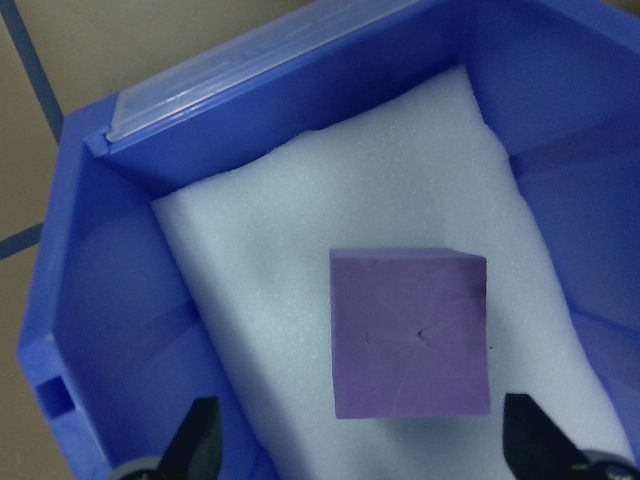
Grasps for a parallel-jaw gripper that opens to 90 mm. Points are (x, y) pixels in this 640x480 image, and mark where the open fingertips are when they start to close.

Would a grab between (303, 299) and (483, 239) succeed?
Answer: Yes

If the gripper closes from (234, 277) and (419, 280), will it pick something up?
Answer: No

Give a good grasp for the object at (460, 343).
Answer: [[305, 322], [490, 320]]

